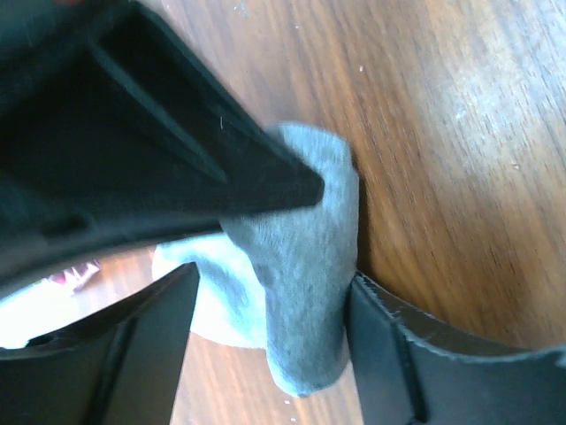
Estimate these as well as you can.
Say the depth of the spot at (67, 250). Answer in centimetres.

8cm

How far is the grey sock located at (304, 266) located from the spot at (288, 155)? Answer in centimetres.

4cm

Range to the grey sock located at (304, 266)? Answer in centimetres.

12cm

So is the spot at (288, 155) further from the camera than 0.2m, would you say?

no

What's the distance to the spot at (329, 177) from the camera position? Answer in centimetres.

13cm

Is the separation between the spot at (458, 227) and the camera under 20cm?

yes

